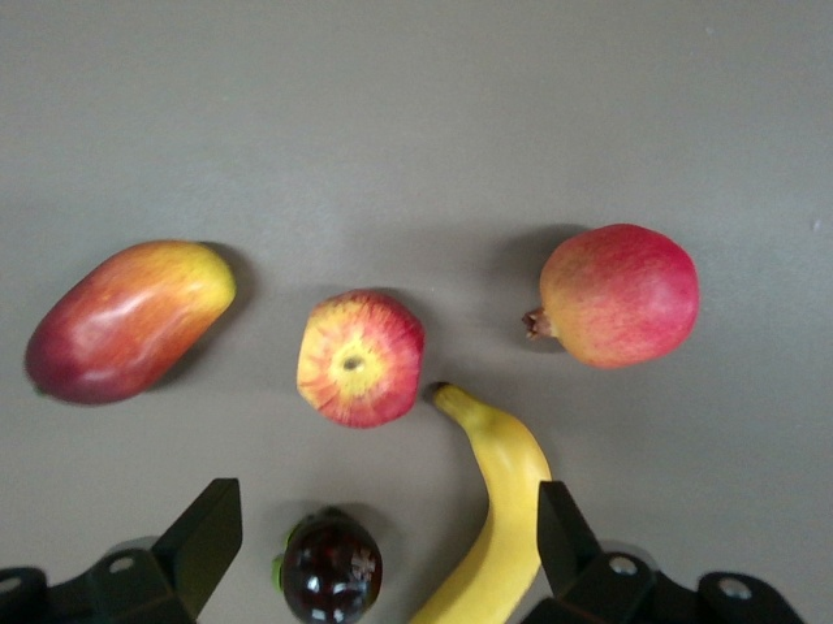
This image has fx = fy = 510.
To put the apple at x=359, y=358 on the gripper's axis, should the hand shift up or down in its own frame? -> up
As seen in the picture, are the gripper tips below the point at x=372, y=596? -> no
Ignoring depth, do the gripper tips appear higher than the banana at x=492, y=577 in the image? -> yes
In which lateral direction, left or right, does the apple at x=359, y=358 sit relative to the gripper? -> left
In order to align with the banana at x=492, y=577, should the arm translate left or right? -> right
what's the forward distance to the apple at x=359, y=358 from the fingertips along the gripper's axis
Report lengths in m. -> approximately 0.085 m
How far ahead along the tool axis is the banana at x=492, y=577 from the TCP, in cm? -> approximately 11.7 cm
